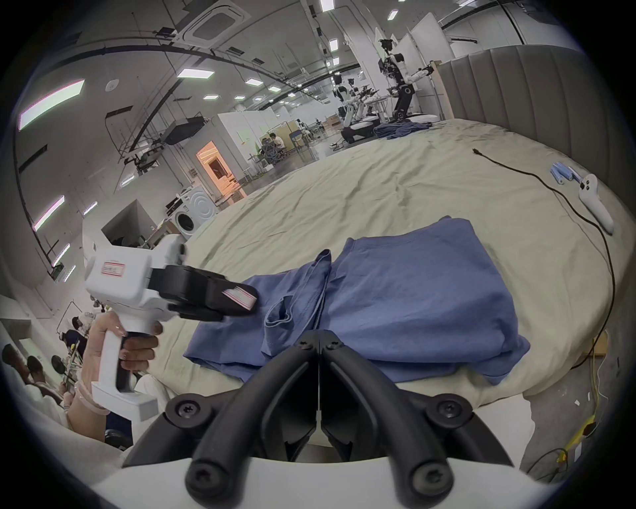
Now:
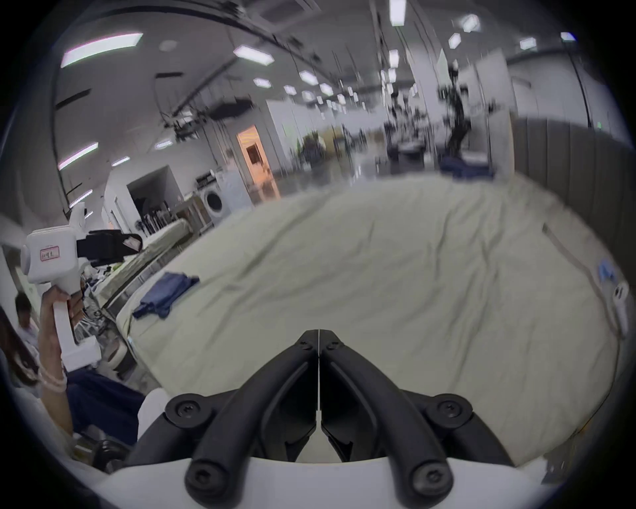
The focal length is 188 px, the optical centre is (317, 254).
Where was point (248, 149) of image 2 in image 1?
[211, 164]
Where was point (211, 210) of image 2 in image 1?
[185, 231]
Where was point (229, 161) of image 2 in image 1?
[193, 180]
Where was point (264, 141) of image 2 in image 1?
[223, 153]
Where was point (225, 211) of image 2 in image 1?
[196, 227]
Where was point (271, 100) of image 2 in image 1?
[222, 112]
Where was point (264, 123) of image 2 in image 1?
[220, 135]
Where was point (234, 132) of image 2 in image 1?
[193, 152]
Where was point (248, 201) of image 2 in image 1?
[215, 213]
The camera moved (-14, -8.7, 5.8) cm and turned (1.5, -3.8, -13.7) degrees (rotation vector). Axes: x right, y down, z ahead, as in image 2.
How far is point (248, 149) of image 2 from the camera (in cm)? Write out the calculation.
Match in image 1: (211, 164)
Lens distortion: too large to triangulate
Depth by eye ≈ 651.7 cm
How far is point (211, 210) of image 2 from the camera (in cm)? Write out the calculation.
Match in image 1: (185, 231)
Lens distortion: too large to triangulate
Depth by eye ≈ 284.2 cm
